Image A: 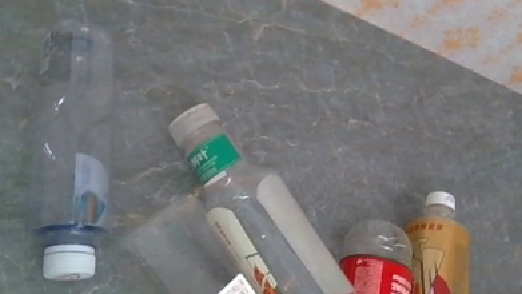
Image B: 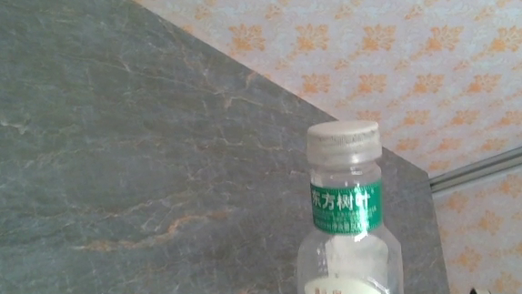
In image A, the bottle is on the left.
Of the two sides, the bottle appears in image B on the right.
